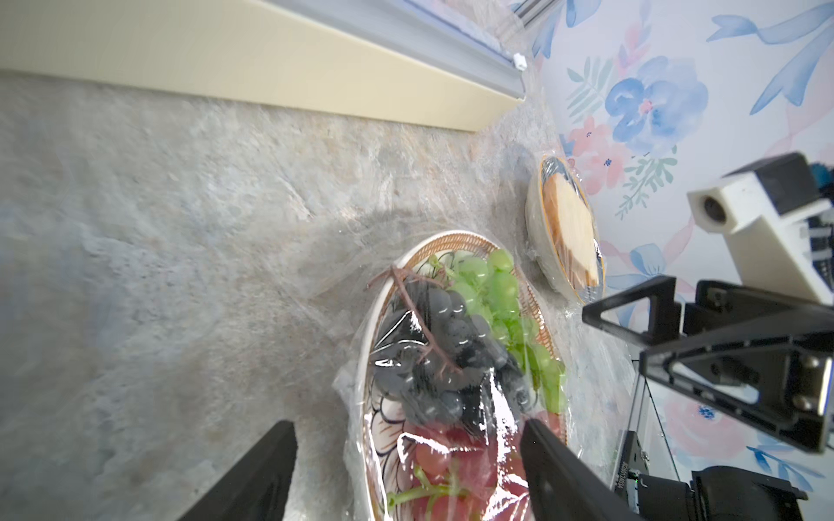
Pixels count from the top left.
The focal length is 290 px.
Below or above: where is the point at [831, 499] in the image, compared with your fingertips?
below
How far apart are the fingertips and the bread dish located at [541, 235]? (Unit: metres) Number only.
0.289
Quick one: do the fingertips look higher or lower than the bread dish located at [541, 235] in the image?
lower
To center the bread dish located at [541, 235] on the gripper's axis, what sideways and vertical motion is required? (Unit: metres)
right 0.148 / down 0.033
